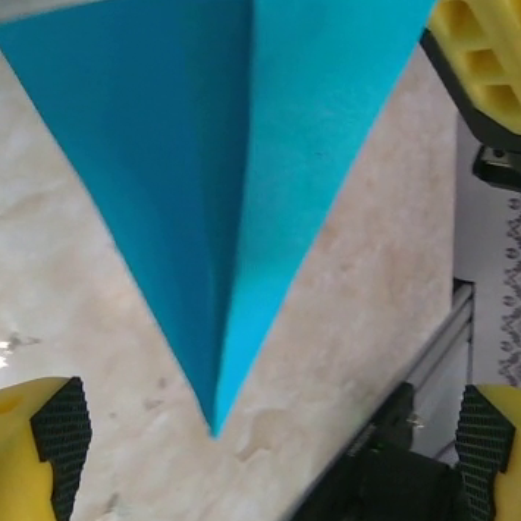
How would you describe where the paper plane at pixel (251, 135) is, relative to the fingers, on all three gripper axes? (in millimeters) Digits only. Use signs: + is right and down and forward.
-4, -39, +22
